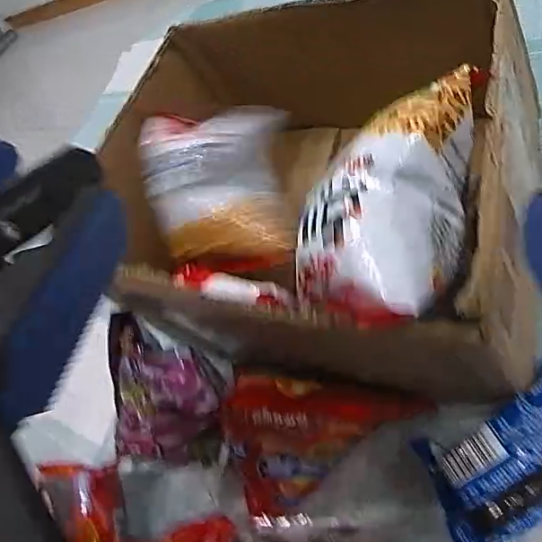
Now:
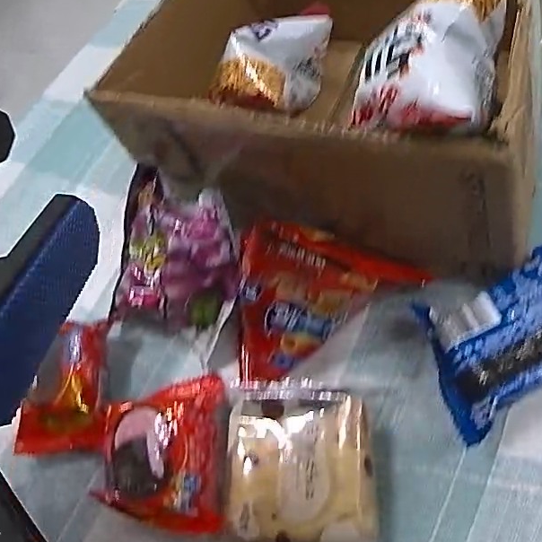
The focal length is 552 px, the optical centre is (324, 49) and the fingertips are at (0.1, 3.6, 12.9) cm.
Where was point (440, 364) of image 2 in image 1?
[446, 505]
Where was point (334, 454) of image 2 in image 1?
out of view
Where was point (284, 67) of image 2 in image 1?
[241, 191]
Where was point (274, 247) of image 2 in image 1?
[249, 414]
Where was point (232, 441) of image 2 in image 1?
out of view
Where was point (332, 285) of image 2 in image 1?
[321, 437]
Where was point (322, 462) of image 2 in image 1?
out of view
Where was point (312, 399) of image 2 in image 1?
[321, 540]
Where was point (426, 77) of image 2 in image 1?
[365, 255]
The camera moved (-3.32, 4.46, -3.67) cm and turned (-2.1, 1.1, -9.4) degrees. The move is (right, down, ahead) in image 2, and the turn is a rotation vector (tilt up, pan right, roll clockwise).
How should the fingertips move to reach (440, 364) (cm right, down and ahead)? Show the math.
Same point in image 1: (446, 505)
Lens distortion: too large to triangulate
Depth ≈ 20.4 cm
Right of the camera ≈ 4.9 cm
Down from the camera ≈ 13.4 cm
From the fingertips = (right, down, depth) − fingertips = (4.9, 13.4, 20.4) − (0.1, 3.6, 12.9) = (4.8, 9.8, 7.5) cm
Between the fingers? no
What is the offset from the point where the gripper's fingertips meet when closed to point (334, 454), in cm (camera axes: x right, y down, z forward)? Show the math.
Same point in image 1: out of view, so can't triangulate
Depth ≈ 18.4 cm
Right of the camera ≈ 0.4 cm
Down from the camera ≈ 16.8 cm
From the fingertips = (right, down, depth) − fingertips = (0.4, 16.8, 18.4) − (0.1, 3.6, 12.9) = (0.3, 13.2, 5.5) cm
Between the fingers? no
